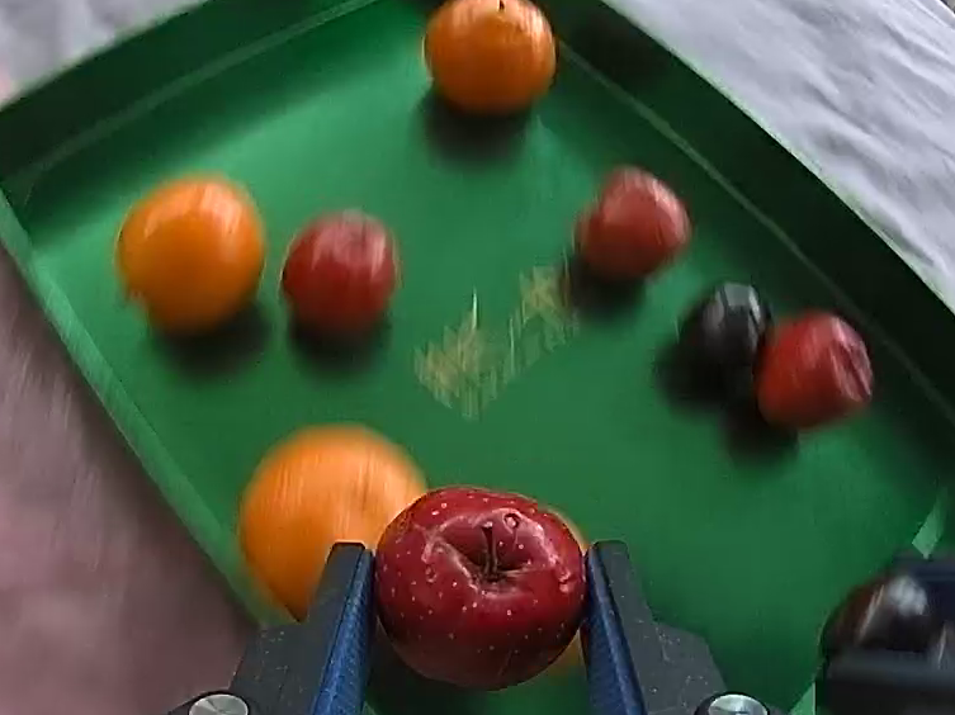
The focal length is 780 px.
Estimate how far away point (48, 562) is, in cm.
16.9
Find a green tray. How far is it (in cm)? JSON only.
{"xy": [62, 221], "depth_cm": 22.1}
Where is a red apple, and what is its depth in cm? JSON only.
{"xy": [481, 601], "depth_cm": 10.1}
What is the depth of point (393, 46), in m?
0.276
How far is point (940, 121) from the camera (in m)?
0.305
